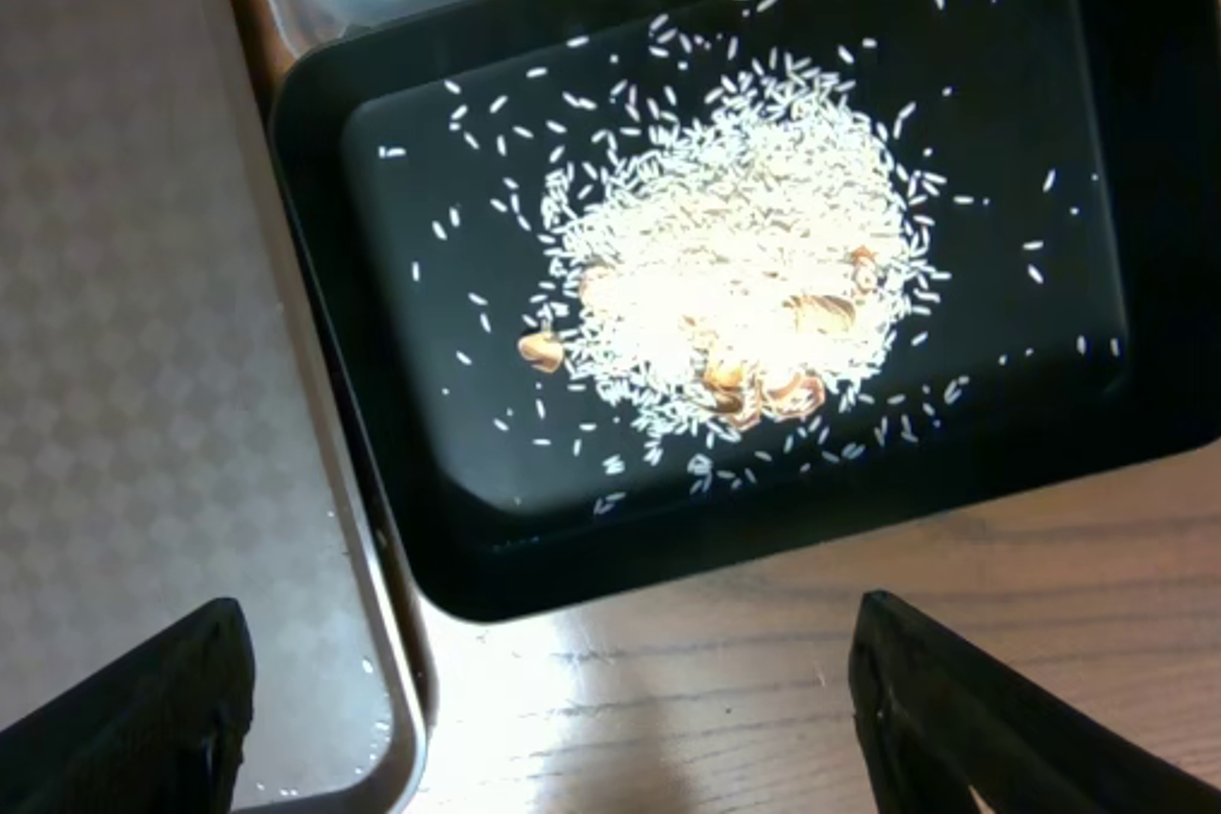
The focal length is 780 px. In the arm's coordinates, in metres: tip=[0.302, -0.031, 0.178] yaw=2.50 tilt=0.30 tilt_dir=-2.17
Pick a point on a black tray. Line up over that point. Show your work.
Black tray: at (1068, 42)
Spot straight below the gripper: (546, 406)
Gap right in the picture ~ 0.173 m
Gap up in the picture ~ 0.126 m
Picture right, in the arm's axes = (cos(yaw), sin(yaw)) = (cos(2.50), sin(2.50)) = (-0.801, 0.598)
Picture up, in the arm's axes = (-sin(yaw), cos(yaw)) = (-0.598, -0.801)
Move = gap right * picture right + gap up * picture up = 0.173 * (-0.801, 0.598) + 0.126 * (-0.598, -0.801) = (-0.214, 0.003) m
Goal = tip + move = (0.302, -0.031) + (-0.214, 0.003) = (0.088, -0.028) m
Length of the move = sqrt((-0.214)**2 + 0.003**2) = 0.214 m
Lined up already (within 0.02 m)? 0.214 >= 0.02, so no
